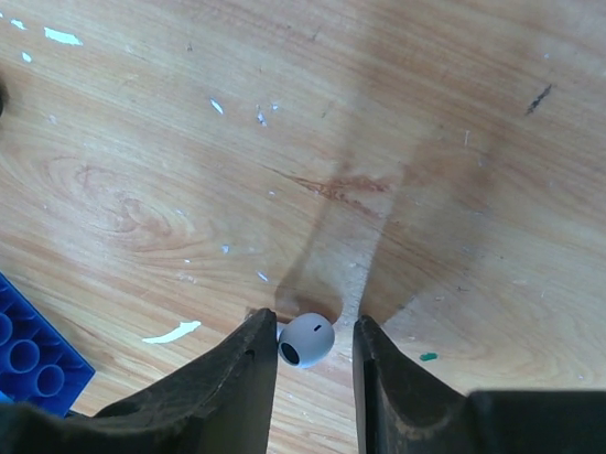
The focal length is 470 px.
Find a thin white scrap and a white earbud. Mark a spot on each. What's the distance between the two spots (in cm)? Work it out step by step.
Thin white scrap: pixel (186, 327), depth ~ 17.4 cm
White earbud: pixel (306, 335), depth ~ 14.6 cm
Difference in the image plane ~ 4.6 cm
Depth difference = 17.4 - 14.6 = 2.8 cm
Distance = sqrt(difference in the image plane**2 + depth difference**2) = sqrt(4.6**2 + 2.8**2) = 5.4 cm
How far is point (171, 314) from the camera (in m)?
0.171
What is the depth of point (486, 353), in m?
0.146
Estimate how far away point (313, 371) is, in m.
0.175
